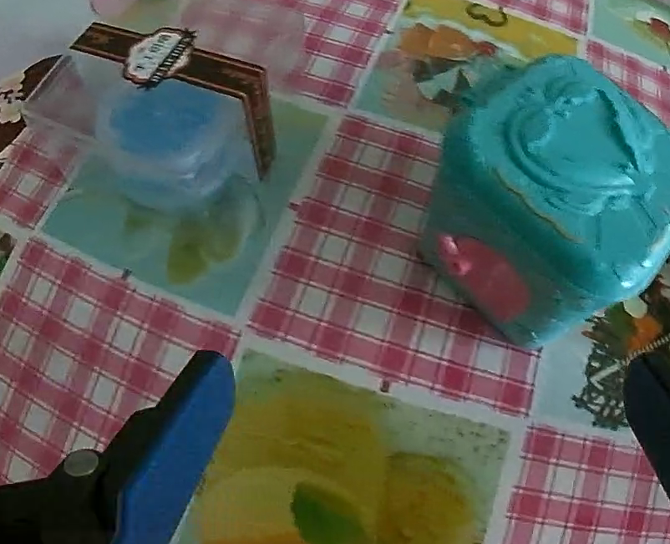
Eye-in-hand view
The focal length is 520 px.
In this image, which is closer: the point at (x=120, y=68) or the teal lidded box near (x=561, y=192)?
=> The teal lidded box near (x=561, y=192).
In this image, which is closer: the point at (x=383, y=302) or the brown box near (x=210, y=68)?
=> The brown box near (x=210, y=68).
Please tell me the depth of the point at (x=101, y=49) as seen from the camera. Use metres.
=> ~0.189 metres.
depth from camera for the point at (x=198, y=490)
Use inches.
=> ~7.3 inches.
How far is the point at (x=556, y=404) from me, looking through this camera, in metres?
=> ~0.199 metres.
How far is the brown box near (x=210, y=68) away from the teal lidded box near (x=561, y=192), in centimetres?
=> ~13.7 centimetres.
